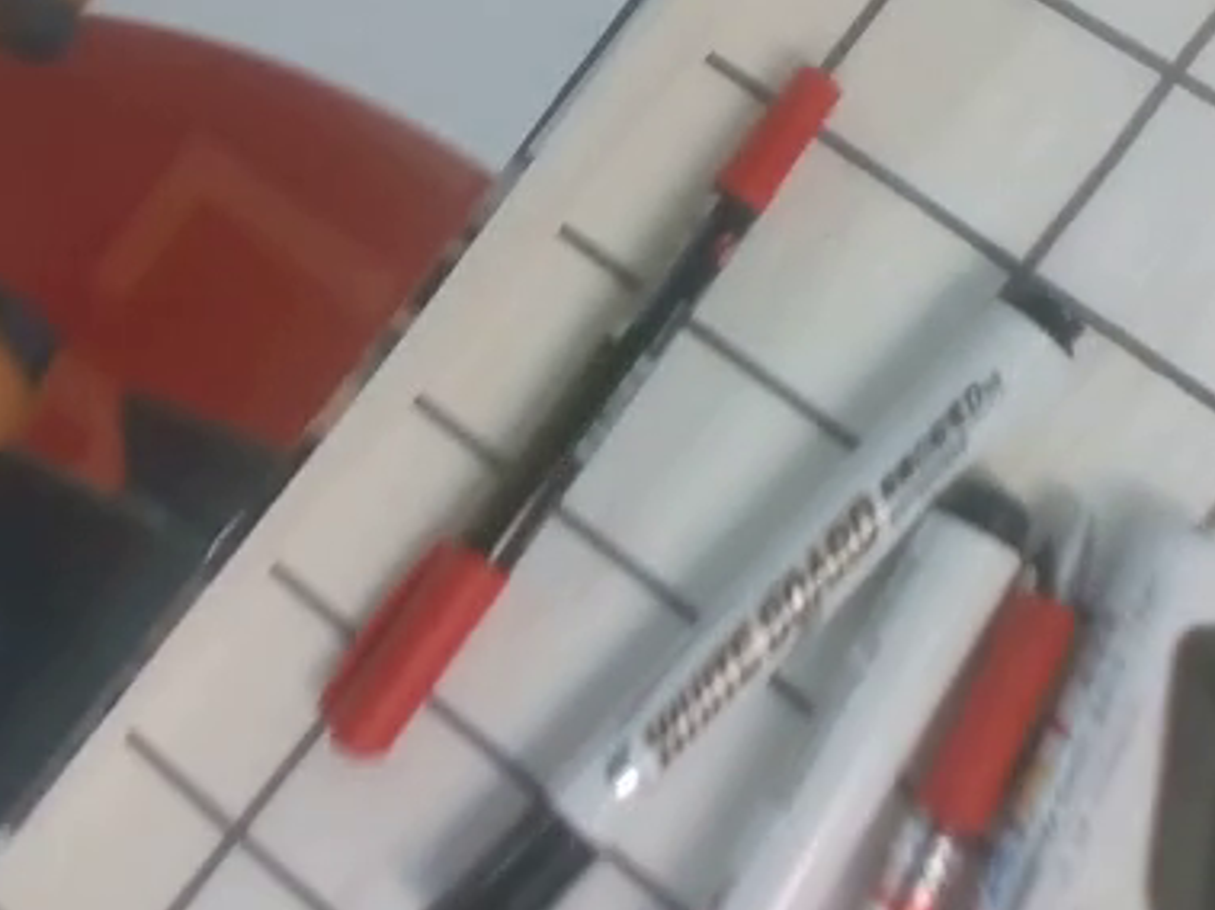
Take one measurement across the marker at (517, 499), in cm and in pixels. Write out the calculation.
Physical size ≈ 14.2 cm
Endpoints: (335, 743), (833, 79)
Size in the image = √((833 − 335)² + (743 − 79)²) = 830 px
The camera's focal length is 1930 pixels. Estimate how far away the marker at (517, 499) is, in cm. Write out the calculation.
Depth = focal length × physical size / size in the image = 1930 × 14.2 / 830 = 33.0 cm
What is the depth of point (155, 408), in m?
0.316
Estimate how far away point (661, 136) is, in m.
0.344
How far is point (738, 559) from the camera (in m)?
0.328
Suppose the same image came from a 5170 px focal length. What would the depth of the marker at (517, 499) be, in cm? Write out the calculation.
Depth = focal length × physical size / size in the image = 5170 × 14.2 / 830 = 88.5 cm
